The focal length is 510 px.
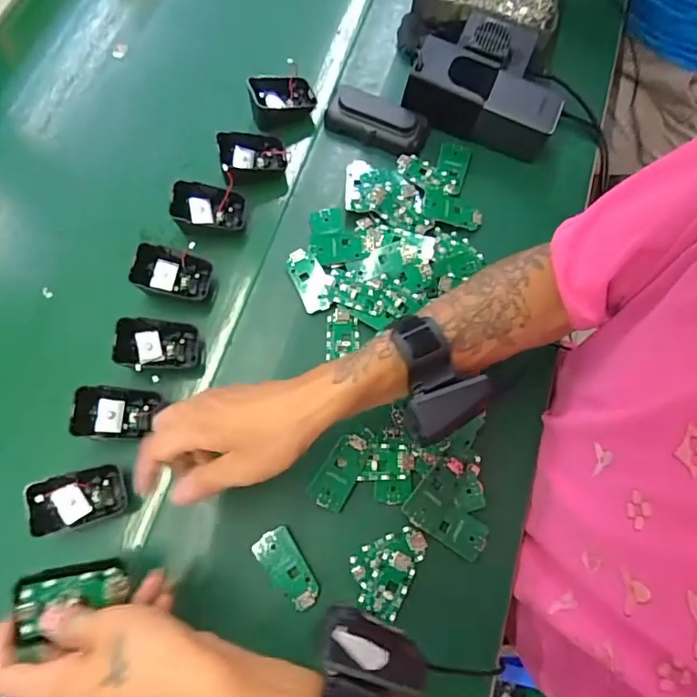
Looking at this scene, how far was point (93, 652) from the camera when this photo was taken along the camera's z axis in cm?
29.7

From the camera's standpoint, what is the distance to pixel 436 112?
1.758ft

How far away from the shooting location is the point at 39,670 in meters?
0.300

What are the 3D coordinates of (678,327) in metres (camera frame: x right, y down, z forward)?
(0.181, -0.011, 0.277)

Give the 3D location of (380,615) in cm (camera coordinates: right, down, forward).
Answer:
(2.6, 21.1, 40.0)

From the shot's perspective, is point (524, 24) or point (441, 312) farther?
point (524, 24)

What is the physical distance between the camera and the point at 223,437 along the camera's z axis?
0.328 m

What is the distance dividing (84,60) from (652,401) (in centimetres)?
66.3

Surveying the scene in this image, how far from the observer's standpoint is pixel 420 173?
525 millimetres

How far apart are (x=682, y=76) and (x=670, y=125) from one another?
0.212 ft

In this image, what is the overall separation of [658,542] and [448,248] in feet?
1.059

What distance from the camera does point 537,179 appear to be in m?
0.553

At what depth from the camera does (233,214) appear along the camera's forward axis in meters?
0.505

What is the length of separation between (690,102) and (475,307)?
1.943 ft

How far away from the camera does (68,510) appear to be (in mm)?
406

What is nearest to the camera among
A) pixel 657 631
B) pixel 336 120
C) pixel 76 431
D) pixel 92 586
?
pixel 657 631

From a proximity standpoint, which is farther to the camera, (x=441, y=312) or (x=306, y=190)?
(x=306, y=190)

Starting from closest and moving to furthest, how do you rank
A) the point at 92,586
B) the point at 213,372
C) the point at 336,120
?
1. the point at 92,586
2. the point at 213,372
3. the point at 336,120

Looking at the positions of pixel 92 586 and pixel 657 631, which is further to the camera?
pixel 92 586

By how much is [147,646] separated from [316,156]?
0.455 m

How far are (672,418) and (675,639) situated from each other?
4.15 inches

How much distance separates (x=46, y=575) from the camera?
1.126ft

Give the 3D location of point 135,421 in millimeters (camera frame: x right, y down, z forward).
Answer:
(-184, 63, 436)
